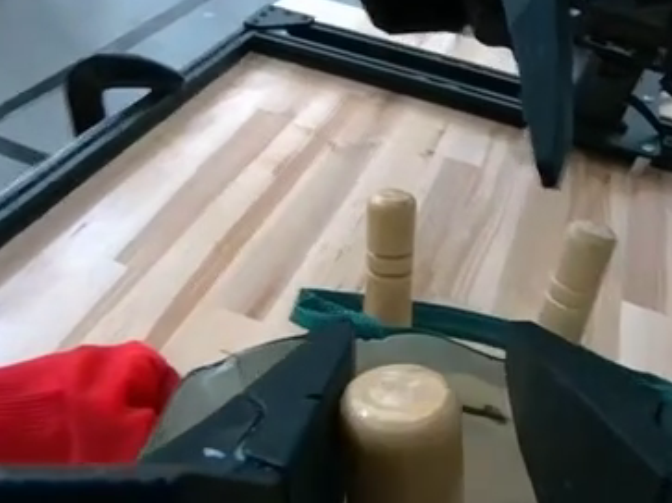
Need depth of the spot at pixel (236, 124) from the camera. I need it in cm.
around 57.1 centimeters
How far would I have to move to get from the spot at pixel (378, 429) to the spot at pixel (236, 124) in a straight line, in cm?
around 52.2 centimeters
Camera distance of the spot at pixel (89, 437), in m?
around 0.268 meters
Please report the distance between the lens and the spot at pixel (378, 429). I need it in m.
around 0.078 meters
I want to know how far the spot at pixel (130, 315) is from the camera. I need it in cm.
around 39.6 centimeters
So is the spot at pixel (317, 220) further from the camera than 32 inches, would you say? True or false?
false
